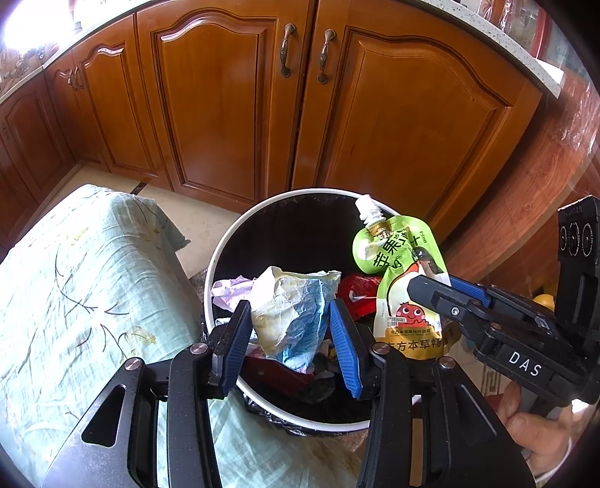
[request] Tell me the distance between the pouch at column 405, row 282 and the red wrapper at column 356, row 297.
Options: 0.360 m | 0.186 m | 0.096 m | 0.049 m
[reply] 0.096 m
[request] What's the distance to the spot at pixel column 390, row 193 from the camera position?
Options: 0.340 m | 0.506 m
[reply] 0.506 m
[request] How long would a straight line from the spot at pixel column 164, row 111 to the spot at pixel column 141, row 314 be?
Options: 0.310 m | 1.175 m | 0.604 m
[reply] 0.604 m
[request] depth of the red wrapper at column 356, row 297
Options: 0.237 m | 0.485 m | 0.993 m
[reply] 0.237 m
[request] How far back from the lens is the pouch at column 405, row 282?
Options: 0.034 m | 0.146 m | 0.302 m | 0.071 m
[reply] 0.146 m
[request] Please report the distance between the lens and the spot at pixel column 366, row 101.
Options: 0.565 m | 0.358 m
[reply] 0.358 m
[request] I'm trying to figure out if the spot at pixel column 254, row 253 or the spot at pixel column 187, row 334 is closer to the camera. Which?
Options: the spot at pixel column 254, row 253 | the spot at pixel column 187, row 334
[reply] the spot at pixel column 187, row 334
